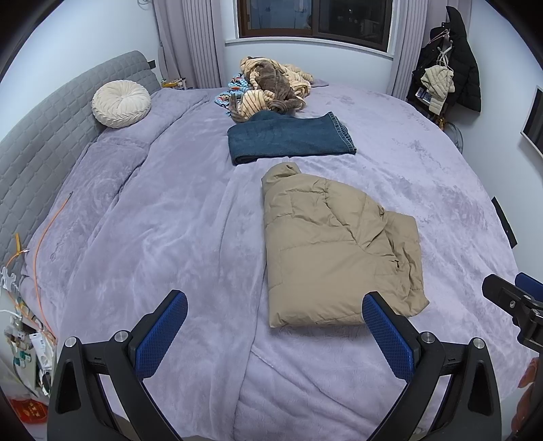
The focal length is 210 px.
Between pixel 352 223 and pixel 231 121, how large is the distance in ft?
2.223

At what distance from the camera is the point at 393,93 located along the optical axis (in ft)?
4.427

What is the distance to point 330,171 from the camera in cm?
60.8

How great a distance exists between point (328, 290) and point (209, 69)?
6.704 ft

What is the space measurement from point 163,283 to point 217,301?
126mm

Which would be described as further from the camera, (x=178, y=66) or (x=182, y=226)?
(x=178, y=66)

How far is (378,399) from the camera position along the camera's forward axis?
0.830 feet

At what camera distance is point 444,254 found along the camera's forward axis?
425 millimetres

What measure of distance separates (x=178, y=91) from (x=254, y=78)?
70.5 cm

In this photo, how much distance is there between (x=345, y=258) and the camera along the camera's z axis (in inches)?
12.55

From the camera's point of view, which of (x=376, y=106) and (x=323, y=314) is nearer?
(x=323, y=314)

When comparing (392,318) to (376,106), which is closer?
(392,318)

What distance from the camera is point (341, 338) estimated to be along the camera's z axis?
340mm

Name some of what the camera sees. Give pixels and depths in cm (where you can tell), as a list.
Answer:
- grey headboard (37, 142)
- lilac bed cover (153, 238): 45.6 cm
- round cream cushion (119, 102): 72.5 cm
- tan puffer jacket (335, 251): 32.8 cm

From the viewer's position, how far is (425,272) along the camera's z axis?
0.405m

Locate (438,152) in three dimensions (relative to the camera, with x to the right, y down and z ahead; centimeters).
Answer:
(77.6, -37.2, 70.8)

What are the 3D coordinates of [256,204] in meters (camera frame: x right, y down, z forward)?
(-0.043, -0.071, 0.527)

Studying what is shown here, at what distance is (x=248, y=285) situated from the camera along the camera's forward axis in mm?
400
